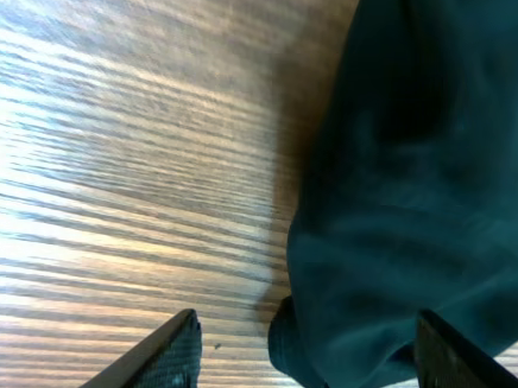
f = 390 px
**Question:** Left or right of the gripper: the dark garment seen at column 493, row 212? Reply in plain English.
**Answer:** To reach the dark garment seen at column 493, row 212, the hand has to go right.

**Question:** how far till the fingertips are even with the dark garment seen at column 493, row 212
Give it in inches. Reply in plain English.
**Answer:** Only counting the approach direction, the dark garment seen at column 493, row 212 is forward of the fingertip plane by 2.5 inches.

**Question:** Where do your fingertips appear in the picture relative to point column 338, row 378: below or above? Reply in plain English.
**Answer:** The fingertips appear above point column 338, row 378 in the picture.

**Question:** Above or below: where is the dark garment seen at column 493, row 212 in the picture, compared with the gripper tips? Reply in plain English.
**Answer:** In the picture, the dark garment seen at column 493, row 212 is above the gripper tips.

